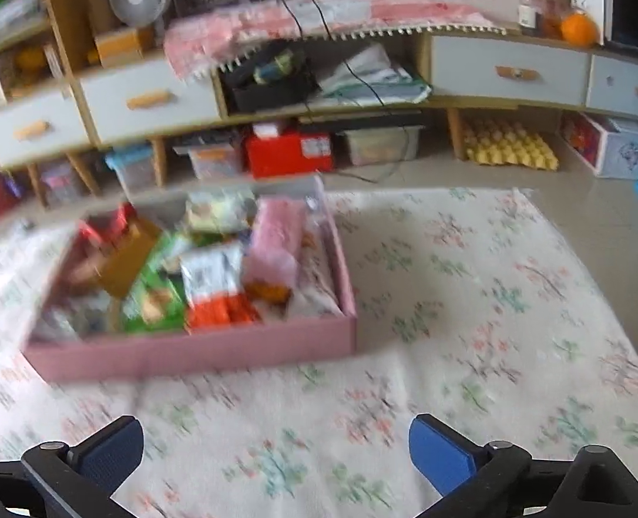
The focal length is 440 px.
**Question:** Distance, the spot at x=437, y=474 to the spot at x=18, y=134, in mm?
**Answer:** 1411

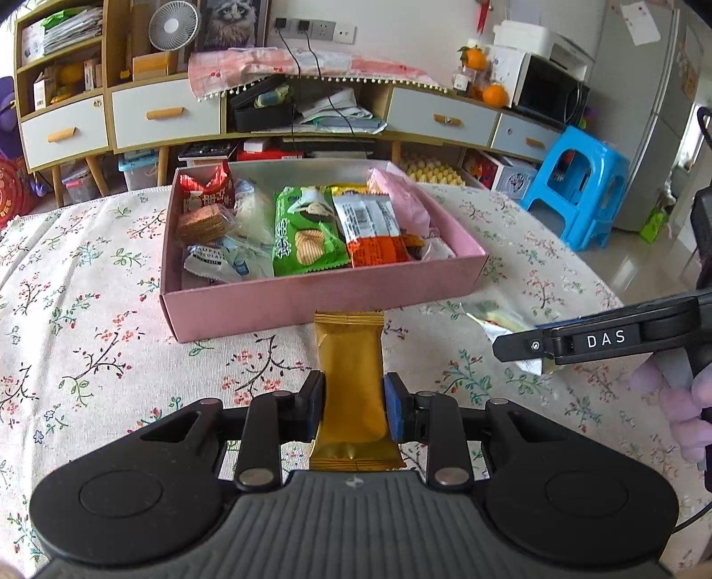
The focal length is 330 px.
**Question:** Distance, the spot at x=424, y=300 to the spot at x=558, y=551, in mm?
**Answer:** 244

